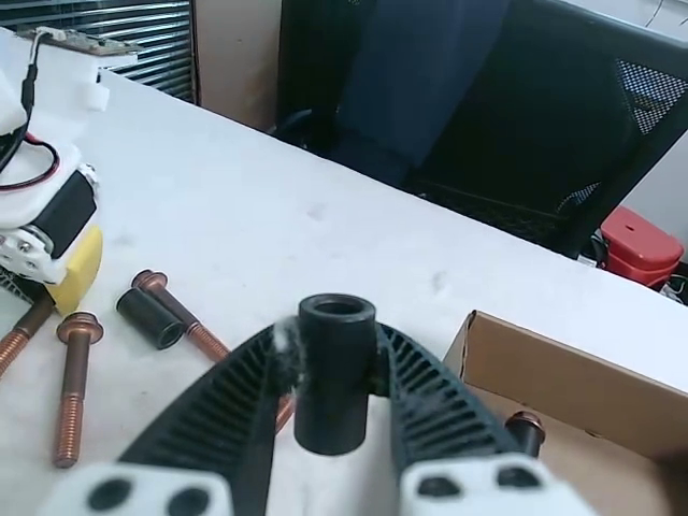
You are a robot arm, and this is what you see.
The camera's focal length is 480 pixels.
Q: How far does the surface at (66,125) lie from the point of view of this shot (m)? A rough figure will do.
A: 0.21 m
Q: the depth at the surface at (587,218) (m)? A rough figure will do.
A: 0.67 m
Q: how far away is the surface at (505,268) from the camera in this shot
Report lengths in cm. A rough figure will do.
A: 41 cm
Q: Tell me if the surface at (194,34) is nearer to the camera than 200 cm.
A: Yes
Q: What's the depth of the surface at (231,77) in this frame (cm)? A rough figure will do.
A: 130 cm
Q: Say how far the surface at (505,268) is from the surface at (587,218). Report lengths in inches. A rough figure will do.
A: 13 in
